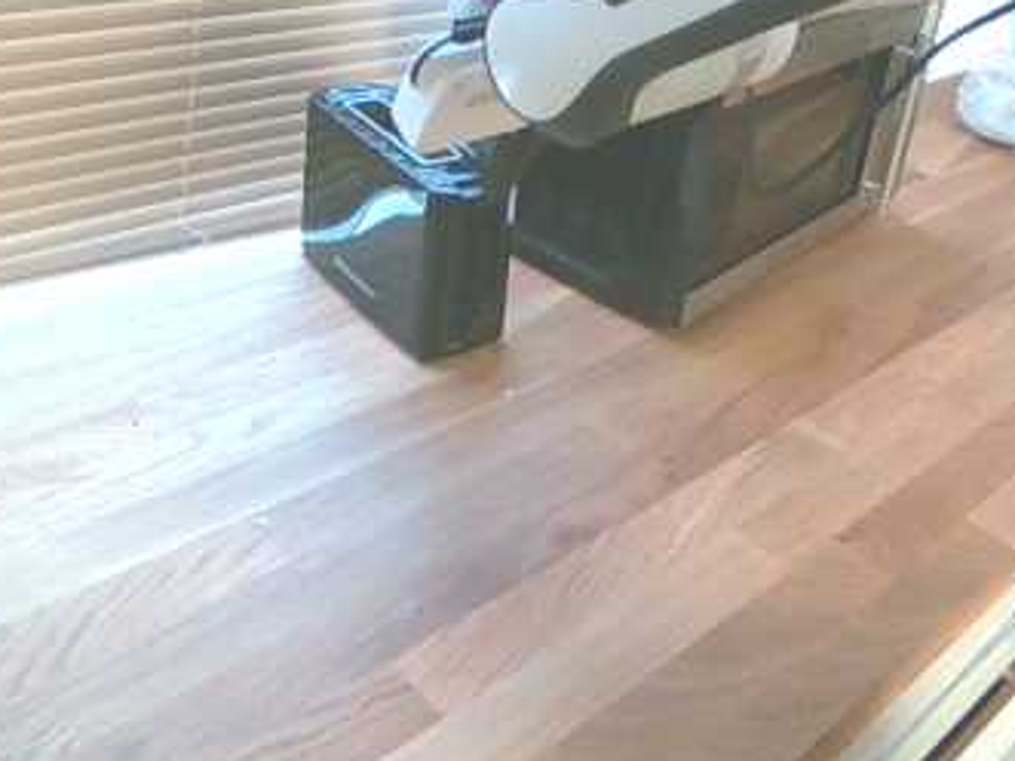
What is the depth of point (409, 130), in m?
0.76
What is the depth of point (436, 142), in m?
0.77
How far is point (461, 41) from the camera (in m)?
0.72
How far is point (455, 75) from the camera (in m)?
0.73
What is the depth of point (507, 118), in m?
0.79
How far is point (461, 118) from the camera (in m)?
0.76
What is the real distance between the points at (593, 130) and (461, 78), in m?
0.16
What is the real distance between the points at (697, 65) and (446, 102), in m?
0.19
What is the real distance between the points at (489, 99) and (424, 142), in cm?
4.8
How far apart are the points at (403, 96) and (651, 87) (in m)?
0.22
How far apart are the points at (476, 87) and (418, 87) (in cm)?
3.5
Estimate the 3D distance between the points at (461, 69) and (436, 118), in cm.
3.7
